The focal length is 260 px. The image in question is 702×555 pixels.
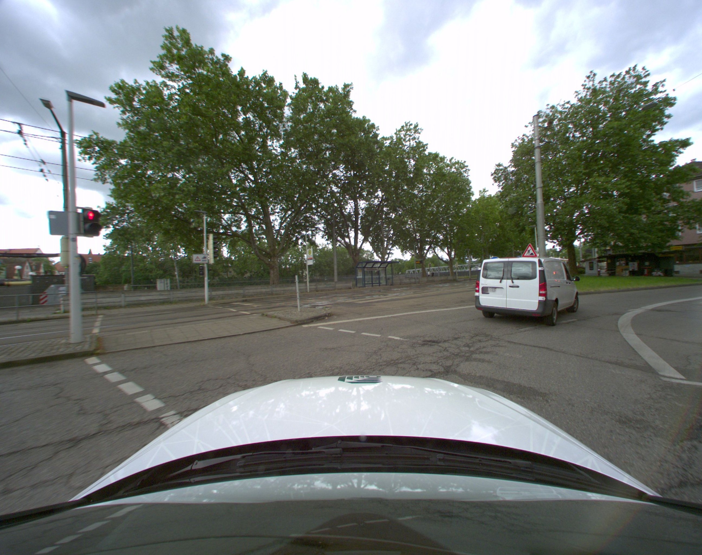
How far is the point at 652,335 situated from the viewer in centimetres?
594

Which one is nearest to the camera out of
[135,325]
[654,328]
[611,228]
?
[654,328]

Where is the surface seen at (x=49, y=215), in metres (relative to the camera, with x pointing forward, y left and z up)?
(5.38, 6.29, 1.23)

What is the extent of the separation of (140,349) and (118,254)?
320 ft

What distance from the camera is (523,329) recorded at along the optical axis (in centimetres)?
666

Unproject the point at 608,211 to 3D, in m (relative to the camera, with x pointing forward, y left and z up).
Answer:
(21.96, -21.08, 5.34)

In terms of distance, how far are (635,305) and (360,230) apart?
30303mm

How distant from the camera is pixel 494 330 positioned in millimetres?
6499

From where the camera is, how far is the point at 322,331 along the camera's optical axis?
658cm

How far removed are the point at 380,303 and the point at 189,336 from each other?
24.5 ft

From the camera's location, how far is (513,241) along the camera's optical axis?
68290 mm

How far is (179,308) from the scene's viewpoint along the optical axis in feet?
40.4

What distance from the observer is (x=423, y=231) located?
143ft

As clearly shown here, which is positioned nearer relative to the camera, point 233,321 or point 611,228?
point 233,321

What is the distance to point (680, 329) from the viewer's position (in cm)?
647

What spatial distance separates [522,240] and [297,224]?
229ft

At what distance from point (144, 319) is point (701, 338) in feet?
49.5

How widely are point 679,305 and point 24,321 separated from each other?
25263 mm

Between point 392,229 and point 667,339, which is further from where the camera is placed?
point 392,229

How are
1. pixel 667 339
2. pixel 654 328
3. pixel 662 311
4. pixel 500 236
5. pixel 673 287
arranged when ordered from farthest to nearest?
pixel 500 236 → pixel 673 287 → pixel 662 311 → pixel 654 328 → pixel 667 339

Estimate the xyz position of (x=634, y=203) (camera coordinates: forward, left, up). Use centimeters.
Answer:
(2536, -2692, 691)

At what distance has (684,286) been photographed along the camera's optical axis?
18.1 meters

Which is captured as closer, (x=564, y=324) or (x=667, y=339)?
(x=667, y=339)
